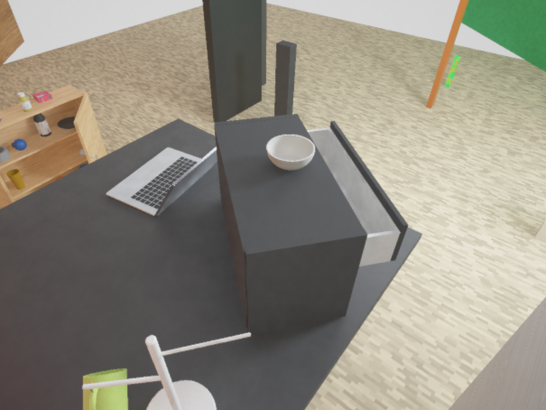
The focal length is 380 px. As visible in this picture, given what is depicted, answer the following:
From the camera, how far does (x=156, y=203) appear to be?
46.55 inches

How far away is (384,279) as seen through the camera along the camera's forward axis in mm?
1001

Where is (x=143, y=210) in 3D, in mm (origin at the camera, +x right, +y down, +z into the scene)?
(-402, 18, 1159)

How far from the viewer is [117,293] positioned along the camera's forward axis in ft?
3.10

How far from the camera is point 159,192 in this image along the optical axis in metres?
1.22

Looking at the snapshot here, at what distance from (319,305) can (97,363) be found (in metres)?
0.50

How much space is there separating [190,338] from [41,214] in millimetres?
664

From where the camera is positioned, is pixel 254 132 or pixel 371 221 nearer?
pixel 371 221

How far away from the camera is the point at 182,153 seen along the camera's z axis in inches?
54.81

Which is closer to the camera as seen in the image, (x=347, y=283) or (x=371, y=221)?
(x=347, y=283)

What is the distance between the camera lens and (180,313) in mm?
909

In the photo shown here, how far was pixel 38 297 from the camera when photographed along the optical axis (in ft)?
3.06

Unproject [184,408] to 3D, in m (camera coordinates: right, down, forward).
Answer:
(-0.173, 0.399, 0.739)

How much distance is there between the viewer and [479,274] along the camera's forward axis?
206.1 cm

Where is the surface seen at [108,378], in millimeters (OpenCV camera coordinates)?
(-283, 299, 645)

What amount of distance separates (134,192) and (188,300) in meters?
0.46

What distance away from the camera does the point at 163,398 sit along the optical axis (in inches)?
29.58

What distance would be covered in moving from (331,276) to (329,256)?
0.222ft

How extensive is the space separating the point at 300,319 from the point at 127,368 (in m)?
0.39

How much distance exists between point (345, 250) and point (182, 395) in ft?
1.43
